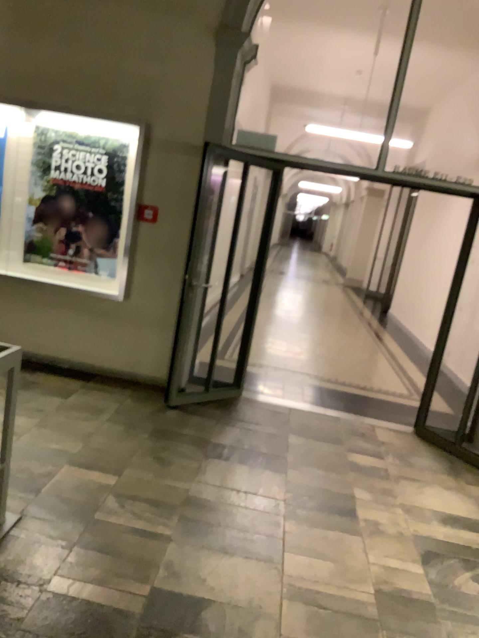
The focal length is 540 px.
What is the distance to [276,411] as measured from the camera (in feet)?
15.4

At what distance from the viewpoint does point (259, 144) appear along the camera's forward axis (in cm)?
488

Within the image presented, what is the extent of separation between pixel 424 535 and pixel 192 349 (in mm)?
2179

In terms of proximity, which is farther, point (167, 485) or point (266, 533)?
point (167, 485)

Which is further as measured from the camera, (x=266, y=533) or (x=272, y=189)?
(x=272, y=189)

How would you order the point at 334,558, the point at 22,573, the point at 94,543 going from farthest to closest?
1. the point at 334,558
2. the point at 94,543
3. the point at 22,573

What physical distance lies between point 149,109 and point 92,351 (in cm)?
214

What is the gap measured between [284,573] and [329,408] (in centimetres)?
243

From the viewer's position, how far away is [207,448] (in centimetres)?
379

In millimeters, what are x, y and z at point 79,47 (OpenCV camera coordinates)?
(-1302, -2172, 4395)

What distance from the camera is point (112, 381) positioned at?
4.74 meters

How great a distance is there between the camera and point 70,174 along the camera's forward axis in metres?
4.55

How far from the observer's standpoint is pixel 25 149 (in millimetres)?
4543

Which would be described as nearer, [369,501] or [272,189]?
[369,501]

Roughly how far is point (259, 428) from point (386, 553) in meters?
1.56

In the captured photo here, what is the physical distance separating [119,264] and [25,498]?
225 centimetres

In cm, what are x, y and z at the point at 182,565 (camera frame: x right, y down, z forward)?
(-27, 120, 252)

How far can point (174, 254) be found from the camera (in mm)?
4605

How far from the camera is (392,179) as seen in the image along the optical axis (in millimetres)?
4582

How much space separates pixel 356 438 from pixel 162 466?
1.75m

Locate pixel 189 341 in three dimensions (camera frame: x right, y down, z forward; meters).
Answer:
(-0.40, 0.24, 4.35)

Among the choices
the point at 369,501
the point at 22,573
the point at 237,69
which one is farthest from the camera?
the point at 237,69

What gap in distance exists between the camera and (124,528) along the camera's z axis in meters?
2.71
